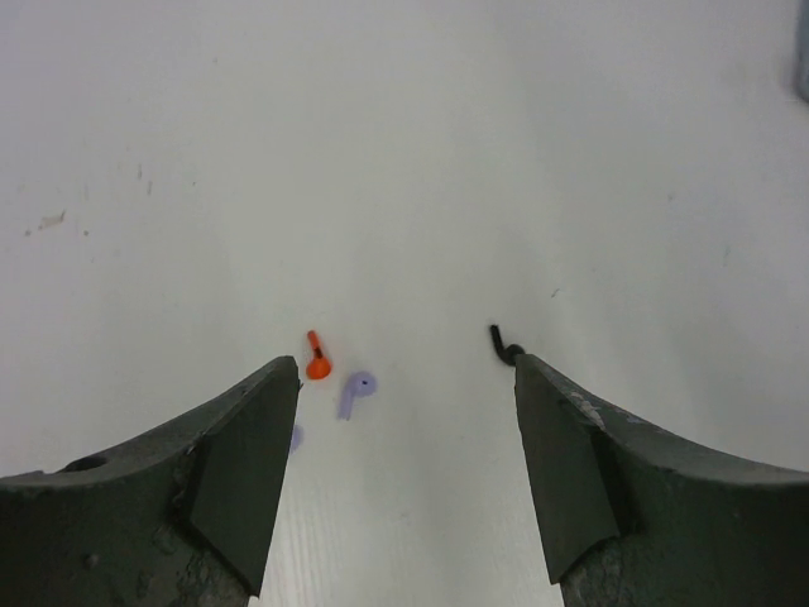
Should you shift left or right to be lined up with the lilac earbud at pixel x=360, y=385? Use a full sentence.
With respect to the fingers, the lilac earbud at pixel x=360, y=385 is located on the left.
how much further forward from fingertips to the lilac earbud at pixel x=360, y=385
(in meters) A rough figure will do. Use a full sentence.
The approach-axis offset between the TCP and the lilac earbud at pixel x=360, y=385 is 0.07 m.
